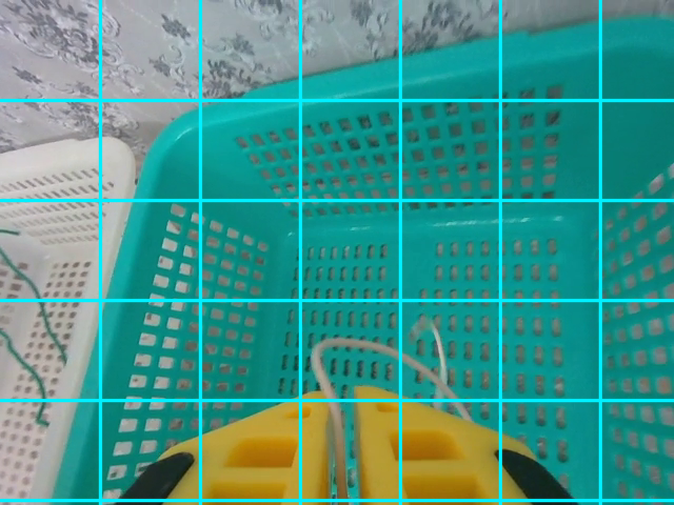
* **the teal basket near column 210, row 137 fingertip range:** 18.4 centimetres
